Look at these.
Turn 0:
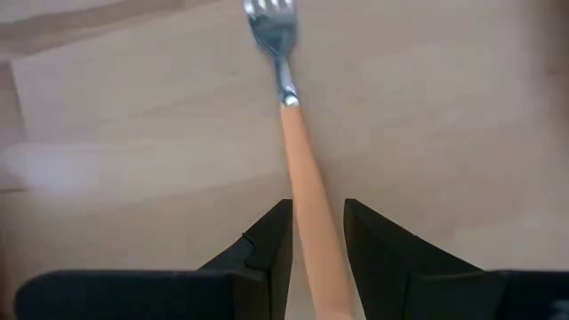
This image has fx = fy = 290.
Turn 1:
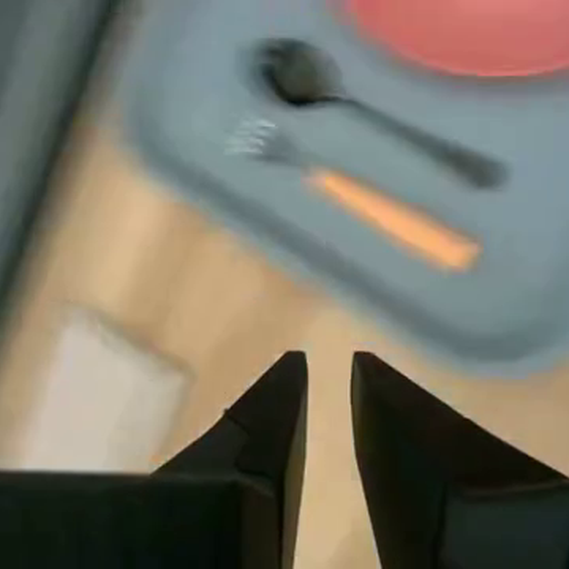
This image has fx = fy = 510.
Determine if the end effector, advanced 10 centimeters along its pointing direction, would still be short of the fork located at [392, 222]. yes
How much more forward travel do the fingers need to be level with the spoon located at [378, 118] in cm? Roughly 23.9 centimeters.
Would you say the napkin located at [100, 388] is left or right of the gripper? From what I can see, left.
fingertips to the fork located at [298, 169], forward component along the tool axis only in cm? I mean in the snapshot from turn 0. 5.2 centimeters in the pointing direction.
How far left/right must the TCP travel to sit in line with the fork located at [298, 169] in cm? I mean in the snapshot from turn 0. Looks like 0.4 centimeters to the left.
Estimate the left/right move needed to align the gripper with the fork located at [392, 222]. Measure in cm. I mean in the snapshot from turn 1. Probably 5.9 centimeters to the right.
